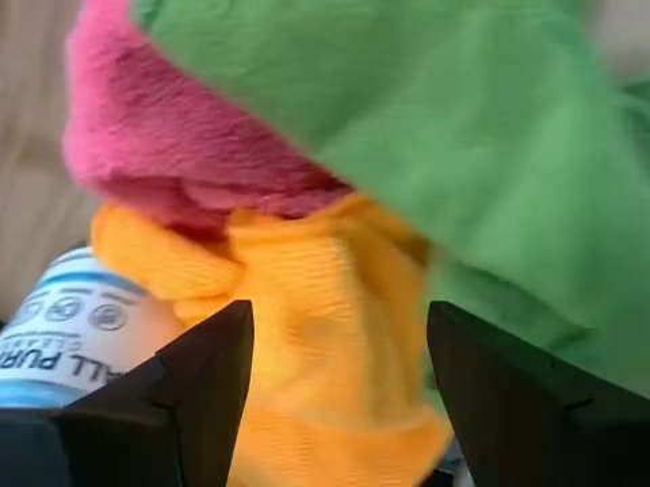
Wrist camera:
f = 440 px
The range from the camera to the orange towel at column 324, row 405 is 0.137 m.
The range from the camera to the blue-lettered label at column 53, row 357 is 0.137 m.
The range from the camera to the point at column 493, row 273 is 0.117 m.
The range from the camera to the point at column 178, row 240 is 0.138 m.
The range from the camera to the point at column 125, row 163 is 0.113 m.
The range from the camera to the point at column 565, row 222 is 0.111 m.
